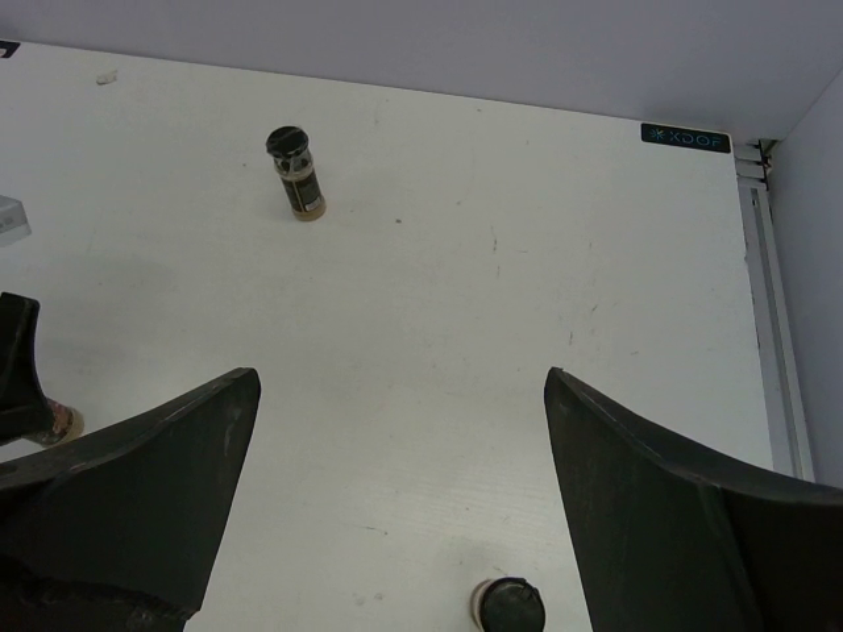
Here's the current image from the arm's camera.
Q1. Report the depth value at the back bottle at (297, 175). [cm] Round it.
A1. 52 cm.

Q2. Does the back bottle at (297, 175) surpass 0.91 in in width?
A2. Yes.

